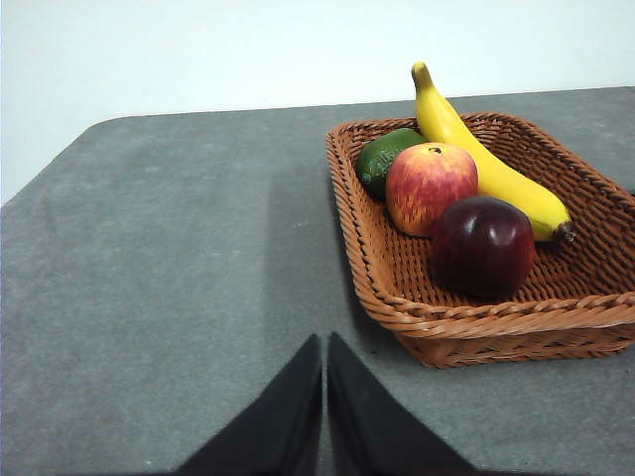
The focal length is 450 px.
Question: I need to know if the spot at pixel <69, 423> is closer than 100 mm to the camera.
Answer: no

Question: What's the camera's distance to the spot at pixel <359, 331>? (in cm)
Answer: 28.9 cm or so.

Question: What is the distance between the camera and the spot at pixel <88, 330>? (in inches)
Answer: 11.7 in from the camera.

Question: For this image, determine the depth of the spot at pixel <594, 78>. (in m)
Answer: I'd say 0.734 m.

